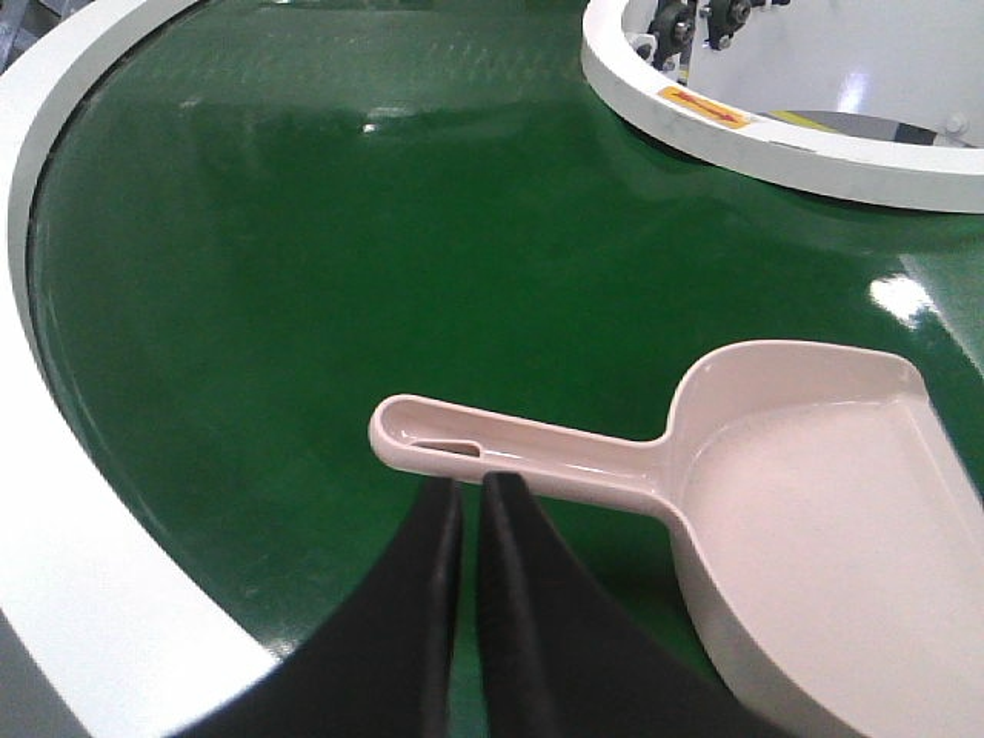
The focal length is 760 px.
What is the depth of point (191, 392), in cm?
43.4
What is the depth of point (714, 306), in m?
0.485
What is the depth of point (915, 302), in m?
0.480
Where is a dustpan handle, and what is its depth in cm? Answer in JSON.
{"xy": [418, 434], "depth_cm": 29.9}
